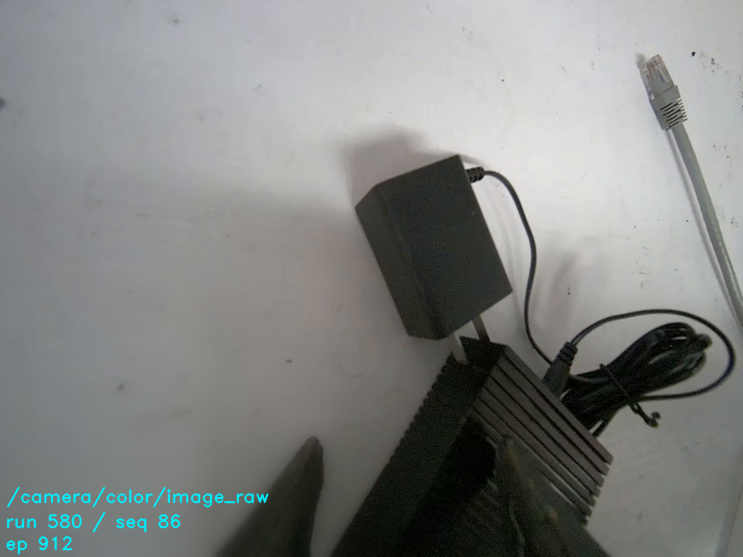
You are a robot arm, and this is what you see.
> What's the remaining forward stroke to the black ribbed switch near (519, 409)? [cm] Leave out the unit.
0.8
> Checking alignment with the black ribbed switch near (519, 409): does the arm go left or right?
right
